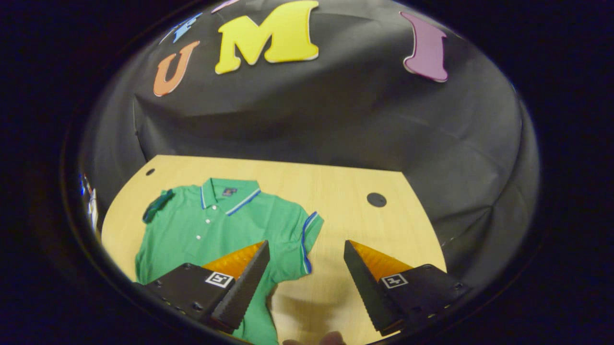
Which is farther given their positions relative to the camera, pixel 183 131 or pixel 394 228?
pixel 183 131

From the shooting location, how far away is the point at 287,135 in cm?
44.8

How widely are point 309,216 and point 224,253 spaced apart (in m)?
0.195

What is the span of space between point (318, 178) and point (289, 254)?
24.7 centimetres

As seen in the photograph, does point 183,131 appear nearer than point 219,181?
No

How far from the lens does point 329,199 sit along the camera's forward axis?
0.361 meters

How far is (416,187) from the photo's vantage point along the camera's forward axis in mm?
435

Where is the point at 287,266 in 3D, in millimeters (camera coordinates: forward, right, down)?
(219, -36, 176)

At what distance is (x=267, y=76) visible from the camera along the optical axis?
318mm

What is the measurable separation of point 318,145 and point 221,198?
0.322 metres

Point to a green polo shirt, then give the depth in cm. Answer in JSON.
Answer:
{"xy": [216, 225], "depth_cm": 26.7}

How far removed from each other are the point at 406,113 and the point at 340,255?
16.76 inches

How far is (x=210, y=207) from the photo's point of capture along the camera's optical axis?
0.303 meters

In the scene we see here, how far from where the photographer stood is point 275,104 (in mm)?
377

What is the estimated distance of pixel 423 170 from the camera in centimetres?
40.1

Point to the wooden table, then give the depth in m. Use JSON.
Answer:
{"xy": [345, 181], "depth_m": 0.415}

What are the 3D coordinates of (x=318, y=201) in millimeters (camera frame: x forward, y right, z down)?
(354, 26, 65)

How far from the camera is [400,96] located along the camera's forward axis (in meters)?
0.294

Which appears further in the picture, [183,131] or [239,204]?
[183,131]
